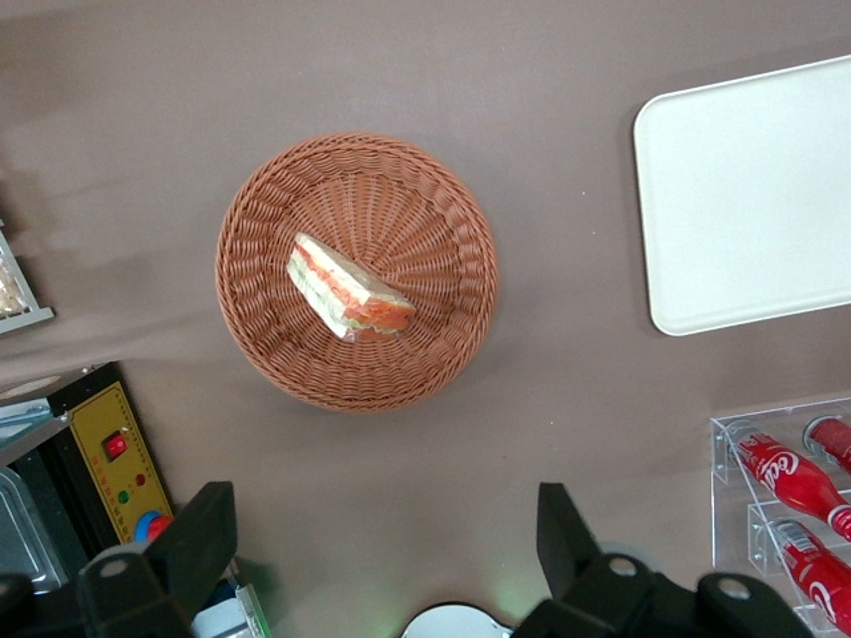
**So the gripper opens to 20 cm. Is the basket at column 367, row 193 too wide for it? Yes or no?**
yes

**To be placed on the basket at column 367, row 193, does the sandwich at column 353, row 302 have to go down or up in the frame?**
up

